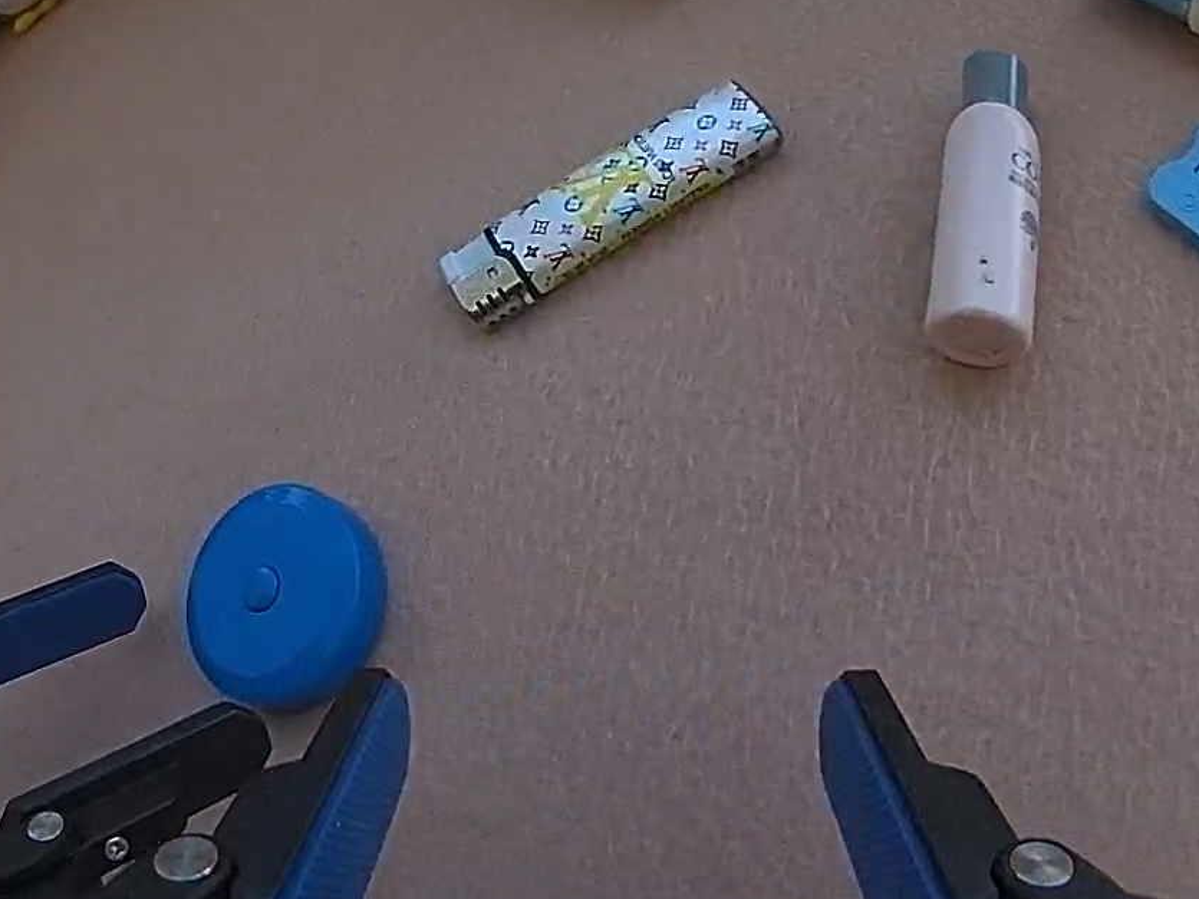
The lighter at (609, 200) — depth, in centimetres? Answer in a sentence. From the viewpoint of this photo, the lighter at (609, 200) is 18.8 cm away.
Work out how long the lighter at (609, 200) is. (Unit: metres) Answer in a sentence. The longest side of the lighter at (609, 200) is approximately 0.081 m.
